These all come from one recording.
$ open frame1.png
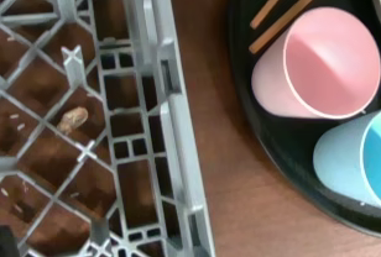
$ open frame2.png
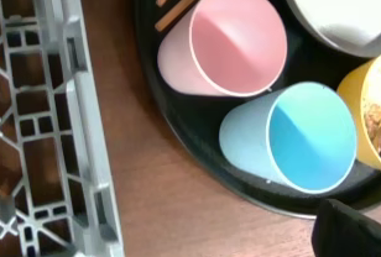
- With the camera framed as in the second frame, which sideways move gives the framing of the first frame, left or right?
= left
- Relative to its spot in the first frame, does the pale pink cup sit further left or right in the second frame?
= left
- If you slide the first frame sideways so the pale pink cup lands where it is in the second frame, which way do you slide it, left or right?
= left
